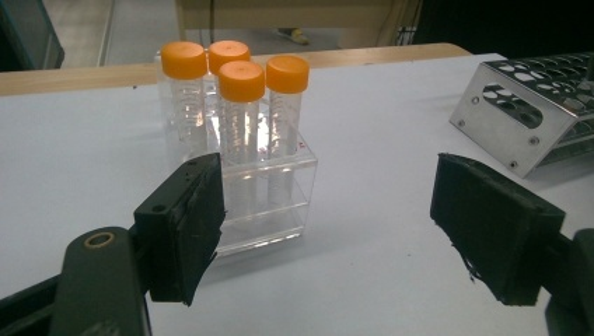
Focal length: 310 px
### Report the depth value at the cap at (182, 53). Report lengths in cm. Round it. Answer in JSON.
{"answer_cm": 14}

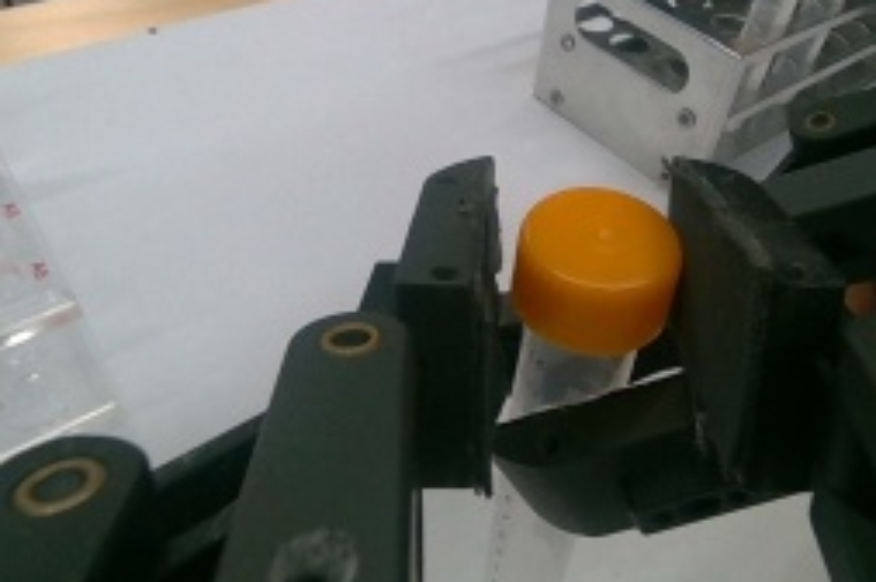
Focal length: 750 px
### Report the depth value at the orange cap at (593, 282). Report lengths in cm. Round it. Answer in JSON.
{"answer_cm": 9}

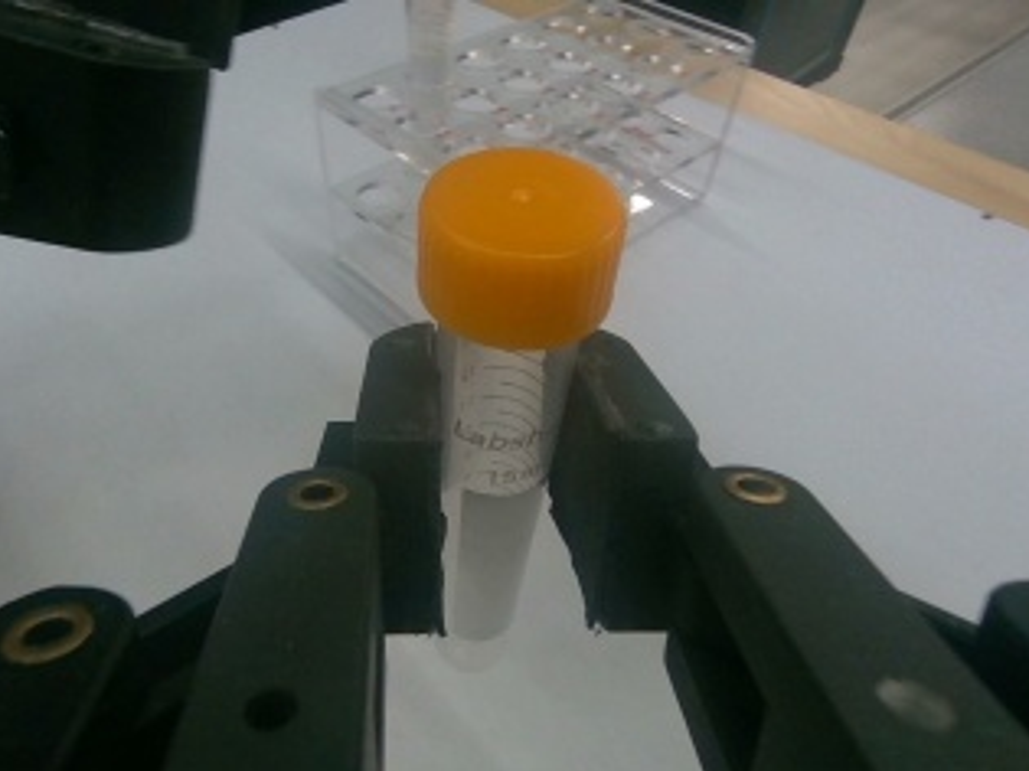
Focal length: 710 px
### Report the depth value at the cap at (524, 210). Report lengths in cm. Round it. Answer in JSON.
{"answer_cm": 7}

